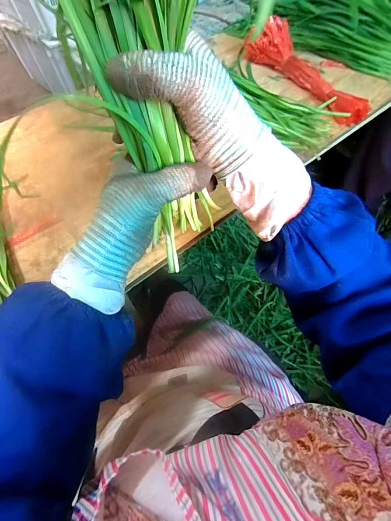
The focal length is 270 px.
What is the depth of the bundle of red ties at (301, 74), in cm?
55.1
